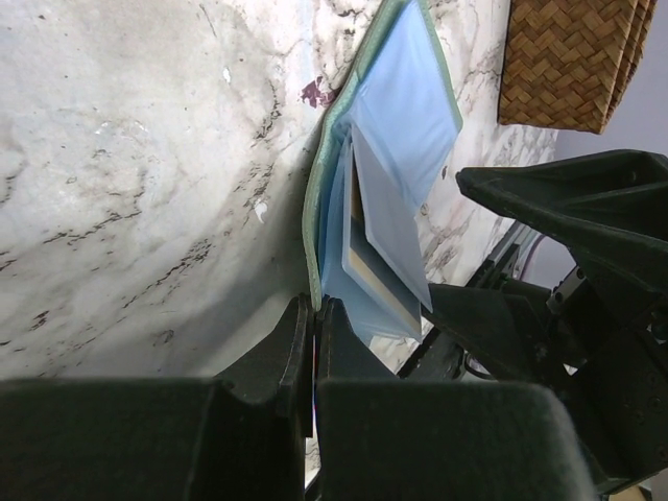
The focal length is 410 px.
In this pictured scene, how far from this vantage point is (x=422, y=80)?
0.662 ft

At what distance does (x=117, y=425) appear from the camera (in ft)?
0.10

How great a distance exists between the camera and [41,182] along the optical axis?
0.09 meters

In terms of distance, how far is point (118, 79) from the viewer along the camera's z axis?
0.308 feet

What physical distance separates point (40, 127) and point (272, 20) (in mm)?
75

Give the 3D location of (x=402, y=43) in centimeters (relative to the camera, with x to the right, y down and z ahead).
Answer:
(2.9, -9.4, 17.9)

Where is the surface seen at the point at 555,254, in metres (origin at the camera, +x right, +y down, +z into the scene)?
(0.395, -0.003, 0.736)

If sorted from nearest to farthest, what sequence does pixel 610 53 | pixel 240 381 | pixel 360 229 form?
pixel 240 381, pixel 360 229, pixel 610 53

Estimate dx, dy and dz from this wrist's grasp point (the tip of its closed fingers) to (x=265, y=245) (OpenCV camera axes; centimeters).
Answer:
(-2.0, -2.2, 0.2)

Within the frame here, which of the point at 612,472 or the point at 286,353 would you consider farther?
the point at 612,472

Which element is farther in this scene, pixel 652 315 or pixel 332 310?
pixel 652 315

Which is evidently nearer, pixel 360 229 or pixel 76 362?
pixel 76 362

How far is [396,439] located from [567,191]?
0.17 metres

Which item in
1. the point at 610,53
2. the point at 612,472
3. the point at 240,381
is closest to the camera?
the point at 240,381

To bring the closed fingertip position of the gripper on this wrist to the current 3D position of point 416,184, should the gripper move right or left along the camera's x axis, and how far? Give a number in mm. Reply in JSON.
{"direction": "right", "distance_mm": 51}

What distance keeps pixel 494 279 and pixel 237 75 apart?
42.3 cm

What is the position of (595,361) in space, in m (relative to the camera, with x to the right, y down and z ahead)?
(0.122, 0.050, 0.192)

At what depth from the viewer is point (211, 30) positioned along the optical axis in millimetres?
110

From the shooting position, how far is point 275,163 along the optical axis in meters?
0.14

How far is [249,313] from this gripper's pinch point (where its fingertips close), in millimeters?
27

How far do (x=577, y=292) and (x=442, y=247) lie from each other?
114 millimetres

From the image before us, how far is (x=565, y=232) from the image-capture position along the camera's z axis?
15.0cm

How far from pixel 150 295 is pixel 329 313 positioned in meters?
0.05

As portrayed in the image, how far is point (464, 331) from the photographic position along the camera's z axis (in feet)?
0.67

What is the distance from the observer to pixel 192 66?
0.355ft

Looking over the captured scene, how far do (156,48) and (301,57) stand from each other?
0.05 meters

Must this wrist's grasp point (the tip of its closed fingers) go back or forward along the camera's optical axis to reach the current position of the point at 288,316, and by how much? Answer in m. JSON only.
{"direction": "back", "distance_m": 0.031}
